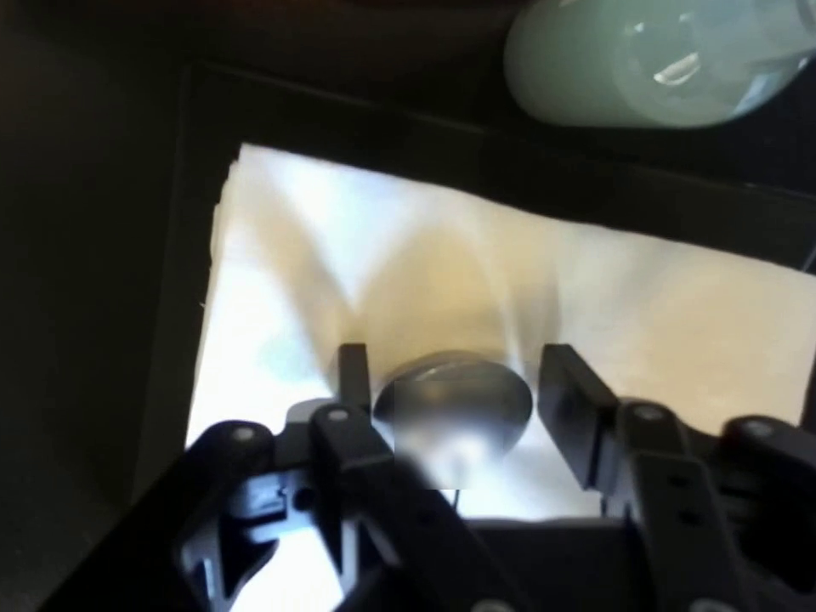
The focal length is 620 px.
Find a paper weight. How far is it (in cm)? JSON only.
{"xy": [460, 404], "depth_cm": 15.4}
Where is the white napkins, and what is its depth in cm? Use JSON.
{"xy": [690, 331], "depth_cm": 16.9}
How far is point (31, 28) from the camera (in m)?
0.23
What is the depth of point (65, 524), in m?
0.29
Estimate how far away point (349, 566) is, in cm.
10.7
